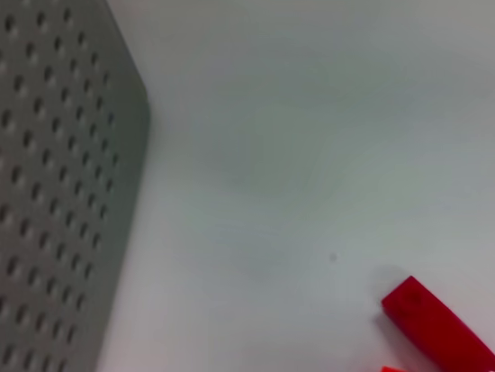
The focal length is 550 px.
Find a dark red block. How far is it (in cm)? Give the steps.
Pixel: (446, 335)
Edges: (429, 359), (467, 326)
Size in the image = sqrt((467 - 429)^2 + (359 - 326)^2) = 50 px
Actual size ≈ 1.7 cm
Depth = focal length * actual size / size in the image = 550 * 1.7 / 50 = 18.7 cm
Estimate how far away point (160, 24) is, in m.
0.27
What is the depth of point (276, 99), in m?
0.25
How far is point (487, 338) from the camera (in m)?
0.20
